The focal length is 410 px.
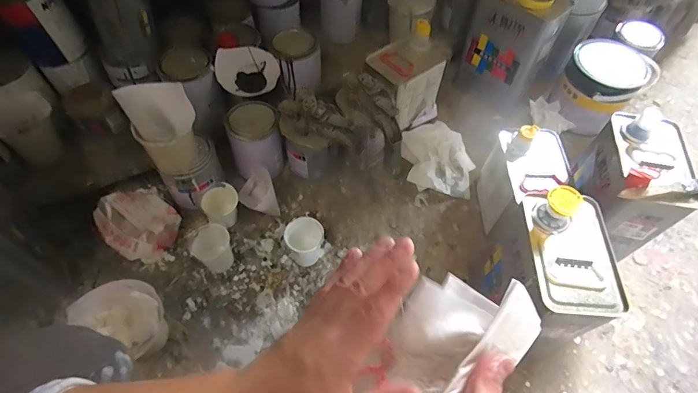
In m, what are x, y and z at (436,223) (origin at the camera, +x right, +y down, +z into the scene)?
(0.177, 0.056, 0.826)

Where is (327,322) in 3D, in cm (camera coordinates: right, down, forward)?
(-1.4, 8.3, 27.1)

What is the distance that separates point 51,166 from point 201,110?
1.053 ft

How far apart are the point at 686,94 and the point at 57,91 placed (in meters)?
1.452

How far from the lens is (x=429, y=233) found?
2.676 feet

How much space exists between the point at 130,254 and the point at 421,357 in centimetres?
60.9

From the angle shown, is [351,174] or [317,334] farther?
[351,174]

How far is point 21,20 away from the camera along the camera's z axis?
0.691 meters

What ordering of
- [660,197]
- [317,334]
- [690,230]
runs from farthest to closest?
[690,230], [660,197], [317,334]

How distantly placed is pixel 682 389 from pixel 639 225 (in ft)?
0.997

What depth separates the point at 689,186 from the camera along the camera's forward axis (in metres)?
0.573

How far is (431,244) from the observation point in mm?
809

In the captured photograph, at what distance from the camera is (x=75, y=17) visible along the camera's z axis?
2.468 ft

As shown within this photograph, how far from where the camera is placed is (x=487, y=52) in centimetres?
91.9

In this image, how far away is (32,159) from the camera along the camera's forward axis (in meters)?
0.777

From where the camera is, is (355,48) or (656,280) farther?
(355,48)

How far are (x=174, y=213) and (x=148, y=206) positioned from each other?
60mm

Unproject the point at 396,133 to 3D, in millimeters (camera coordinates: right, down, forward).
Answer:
(91, -122, 787)

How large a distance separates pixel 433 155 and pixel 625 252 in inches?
14.98

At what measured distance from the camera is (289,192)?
2.807 feet

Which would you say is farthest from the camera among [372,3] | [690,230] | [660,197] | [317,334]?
[372,3]

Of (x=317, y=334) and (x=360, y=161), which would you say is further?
(x=360, y=161)

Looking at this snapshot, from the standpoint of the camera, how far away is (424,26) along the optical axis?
0.881 m
